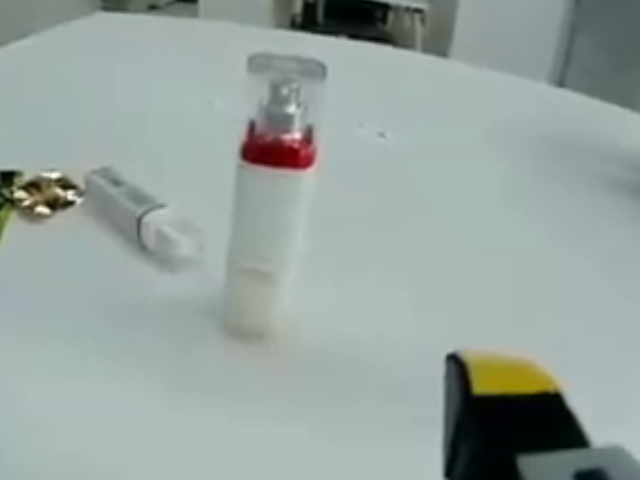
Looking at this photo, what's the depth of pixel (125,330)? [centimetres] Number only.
27.3
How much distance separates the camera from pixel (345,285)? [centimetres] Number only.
35.2
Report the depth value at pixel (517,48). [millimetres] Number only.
2477
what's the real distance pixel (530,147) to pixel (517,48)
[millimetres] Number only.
2218
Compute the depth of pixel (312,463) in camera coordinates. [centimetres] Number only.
23.1
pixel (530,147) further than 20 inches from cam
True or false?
True.
